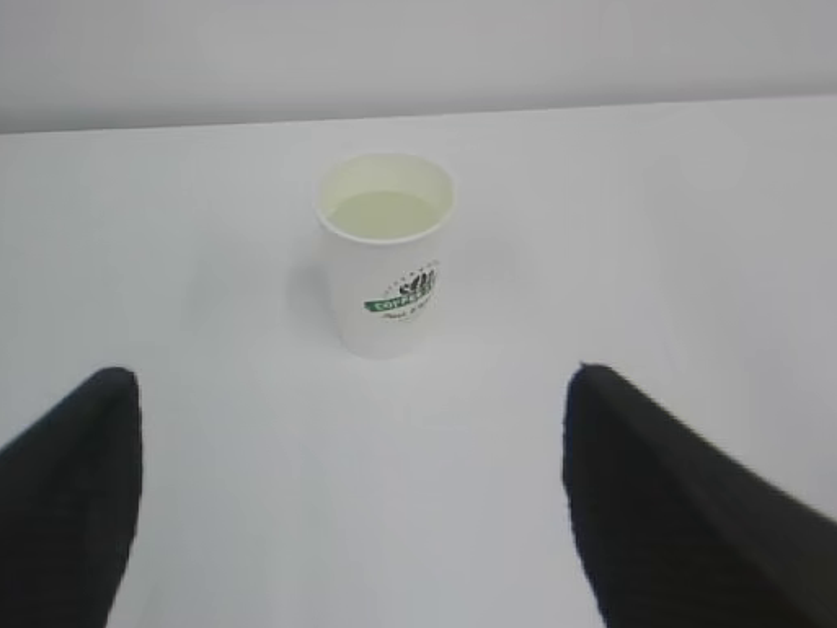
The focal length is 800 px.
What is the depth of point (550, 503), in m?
0.418
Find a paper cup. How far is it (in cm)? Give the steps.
Position in the image: (382, 204)
Edges: (385, 154), (385, 356)
Size in pixels = 356 - 154 = 202 px
True size: about 12.4 cm
Distance = focal length * true size / size in pixels = 800 * 12.4 / 202 = 49.1 cm
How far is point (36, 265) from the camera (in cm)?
57.1
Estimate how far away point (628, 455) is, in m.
0.096
